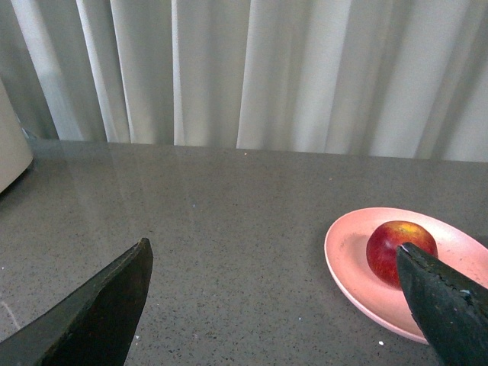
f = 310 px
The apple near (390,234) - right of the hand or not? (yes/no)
yes
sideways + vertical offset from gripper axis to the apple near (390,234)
It's 169 millimeters right and 162 millimeters down.
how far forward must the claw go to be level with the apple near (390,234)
210 millimeters along the approach axis.
